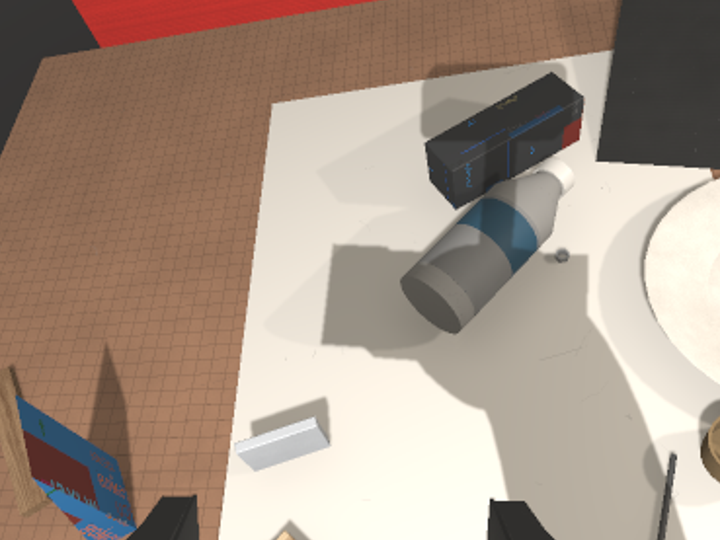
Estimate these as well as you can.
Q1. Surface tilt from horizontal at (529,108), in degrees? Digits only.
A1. 0

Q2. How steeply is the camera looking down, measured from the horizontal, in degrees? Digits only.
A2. 54

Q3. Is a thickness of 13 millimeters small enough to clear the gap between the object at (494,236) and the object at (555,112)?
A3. Yes

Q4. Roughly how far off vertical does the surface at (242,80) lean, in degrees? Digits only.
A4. 90

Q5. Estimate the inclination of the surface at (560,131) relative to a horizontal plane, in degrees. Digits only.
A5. 90

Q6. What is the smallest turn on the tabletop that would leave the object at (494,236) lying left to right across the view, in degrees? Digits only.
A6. 46

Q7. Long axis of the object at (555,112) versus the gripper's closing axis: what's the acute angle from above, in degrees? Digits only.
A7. 28

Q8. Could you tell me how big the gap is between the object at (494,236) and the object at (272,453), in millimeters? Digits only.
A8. 117

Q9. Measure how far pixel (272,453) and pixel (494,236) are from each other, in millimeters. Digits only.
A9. 218

